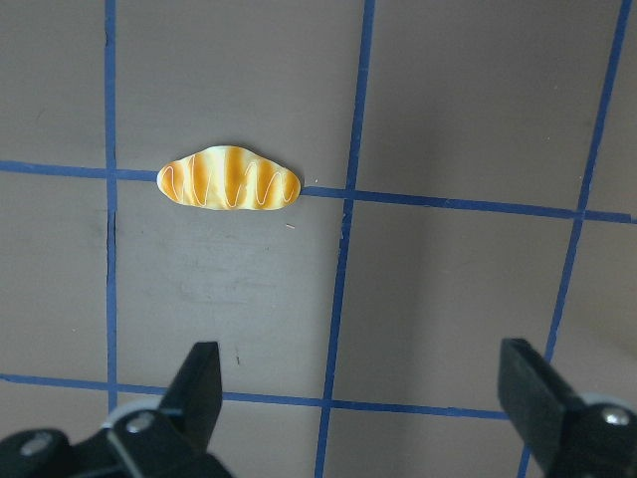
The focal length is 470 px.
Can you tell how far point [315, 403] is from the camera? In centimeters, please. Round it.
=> 52
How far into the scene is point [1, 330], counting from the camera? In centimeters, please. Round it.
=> 50
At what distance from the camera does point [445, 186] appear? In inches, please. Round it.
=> 18
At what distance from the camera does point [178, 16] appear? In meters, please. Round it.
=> 0.43
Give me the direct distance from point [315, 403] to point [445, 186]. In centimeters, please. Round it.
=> 28
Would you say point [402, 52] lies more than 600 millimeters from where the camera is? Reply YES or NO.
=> NO
